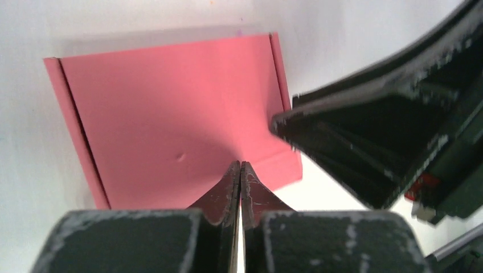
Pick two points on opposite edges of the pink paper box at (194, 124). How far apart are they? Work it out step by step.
Real size ≈ 11.2 cm
Edge pixels: (71, 137), (271, 116)
Size in the image = √((271 - 71)² + (137 - 116)²) = 201 px
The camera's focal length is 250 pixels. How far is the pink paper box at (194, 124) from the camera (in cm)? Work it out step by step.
Distance from the camera = focal length × real size / size in the image = 250 × 11.2 / 201 = 13.9 cm
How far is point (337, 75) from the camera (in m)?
0.222
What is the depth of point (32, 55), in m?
0.124
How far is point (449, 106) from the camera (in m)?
0.087
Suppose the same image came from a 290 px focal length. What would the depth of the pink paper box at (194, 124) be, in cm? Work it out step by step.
Distance from the camera = focal length × real size / size in the image = 290 × 11.2 / 201 = 16.2 cm
